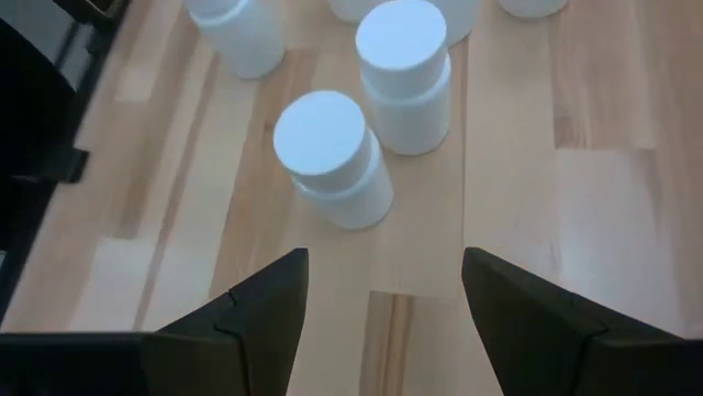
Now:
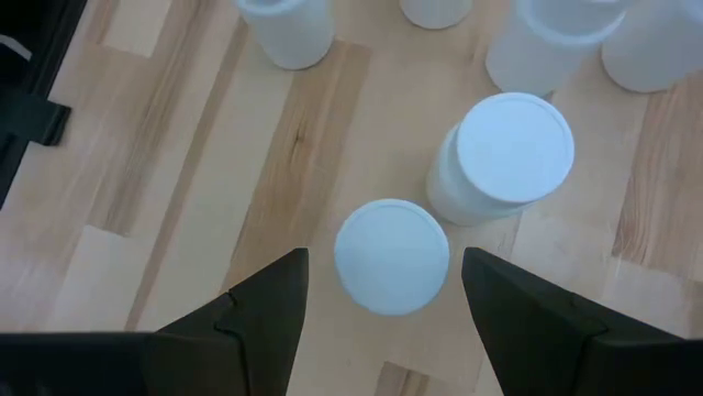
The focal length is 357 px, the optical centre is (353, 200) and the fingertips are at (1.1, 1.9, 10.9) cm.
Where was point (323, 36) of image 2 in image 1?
[273, 45]
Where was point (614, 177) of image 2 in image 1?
[538, 86]
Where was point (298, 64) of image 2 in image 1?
[257, 72]
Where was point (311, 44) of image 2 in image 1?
[263, 52]
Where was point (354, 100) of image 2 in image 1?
[308, 89]
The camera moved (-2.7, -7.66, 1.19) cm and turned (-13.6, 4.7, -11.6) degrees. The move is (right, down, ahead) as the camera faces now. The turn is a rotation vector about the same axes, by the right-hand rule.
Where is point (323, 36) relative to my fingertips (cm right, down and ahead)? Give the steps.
In image 1: (273, 45)
Lens distortion: small
Corrected for the turn = (273, 45) rotated by (13.6, -4.7, 11.6) degrees = (275, -94)
Parallax in y = -94 - 36 = -130 px
Pixels from centre = -94 - 200 = -294 px
Depth = (focal length * move down - pixels from centre * move ahead) / parallax = (357 * (-7.66) - (-294) * 1.19) / (-130) = (-2734.62 - (-349.86)) / (-130) = -2384.76 / (-130) = 18.3 cm
Right of the camera = (x - centre x) * depth / focal length = (323 - 353) * 18.3 / 357 = -1.5 cm
Down from the camera = (y - centre y) * depth / focal length = (36 - 200) * 18.3 / 357 = -8.4 cm
From the fingertips = (right, down, depth) - fingertips = (-1.5, -8.4, 18.3) - (1.1, 1.9, 10.9) = (-2.6, -10.3, 7.4) cm
Between the fingers? no
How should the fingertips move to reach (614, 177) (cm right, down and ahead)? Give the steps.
In image 1: (538, 86)
Lens distortion: small
Corrected for the turn = (538, 86) rotated by (13.6, -4.7, 11.6) degrees = (547, 32)
Parallax in y = 32 - 177 = -145 px
Pixels from centre = 32 - 200 = -168 px
Depth = (focal length * move down - pixels from centre * move ahead) / parallax = (357 * (-7.66) - (-168) * 1.19) / (-145) = (-2734.62 - (-199.92)) / (-145) = -2534.7 / (-145) = 17.5 cm
Right of the camera ≈ 13.0 cm
Down from the camera ≈ -1.1 cm
From the fingertips = (right, down, depth) - fingertips = (13.0, -1.1, 17.5) - (1.1, 1.9, 10.9) = (11.9, -3.0, 6.6) cm
Between the fingers? no
